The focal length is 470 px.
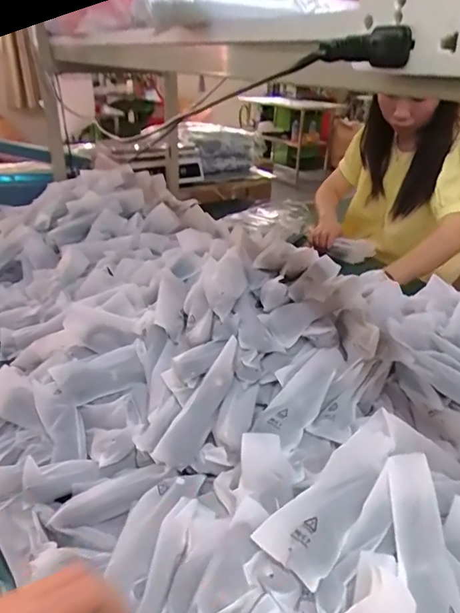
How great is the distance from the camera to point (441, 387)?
1.809ft

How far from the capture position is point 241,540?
40.3 centimetres

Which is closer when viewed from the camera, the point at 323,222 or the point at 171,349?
the point at 171,349

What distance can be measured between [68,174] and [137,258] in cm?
61.7

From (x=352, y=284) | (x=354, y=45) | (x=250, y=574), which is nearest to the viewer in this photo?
(x=354, y=45)

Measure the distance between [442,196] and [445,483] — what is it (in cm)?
82.1

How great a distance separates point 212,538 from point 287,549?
73 mm

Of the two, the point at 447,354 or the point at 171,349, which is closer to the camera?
the point at 447,354

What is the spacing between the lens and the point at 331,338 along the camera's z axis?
1.910 ft

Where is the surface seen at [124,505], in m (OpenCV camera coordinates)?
(-0.110, 0.207, 0.491)

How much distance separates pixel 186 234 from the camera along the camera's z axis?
81.8cm

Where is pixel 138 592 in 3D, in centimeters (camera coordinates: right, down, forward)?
(-8.0, 25.1, 41.4)

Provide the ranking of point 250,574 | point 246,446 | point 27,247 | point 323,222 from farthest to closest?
point 323,222, point 27,247, point 246,446, point 250,574

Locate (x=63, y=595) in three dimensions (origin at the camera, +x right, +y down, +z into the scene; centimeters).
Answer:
(-10.9, 18.9, 30.9)

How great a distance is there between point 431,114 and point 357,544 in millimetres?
976

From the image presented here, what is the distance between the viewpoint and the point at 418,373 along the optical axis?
0.57m

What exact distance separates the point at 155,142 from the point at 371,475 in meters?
1.15

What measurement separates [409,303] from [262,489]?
37.1 cm

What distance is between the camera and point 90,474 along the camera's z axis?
517mm

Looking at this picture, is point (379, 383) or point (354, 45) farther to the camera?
point (379, 383)

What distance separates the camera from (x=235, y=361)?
546mm

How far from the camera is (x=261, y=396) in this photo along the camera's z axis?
552 mm

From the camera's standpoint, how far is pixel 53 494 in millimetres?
510
